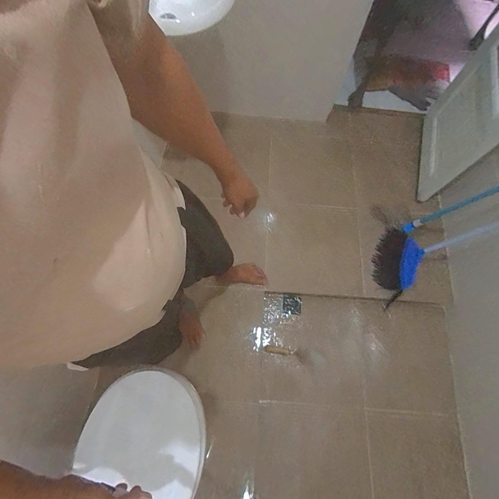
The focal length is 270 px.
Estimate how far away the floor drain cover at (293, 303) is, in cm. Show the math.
Edges: (292, 295), (292, 315)
True size ≈ 10.6 cm
Size in pixels = 315 - 295 = 20 px
Depth = focal length × true size / size in pixels = 270 × 10.6 / 20 = 143.1 cm
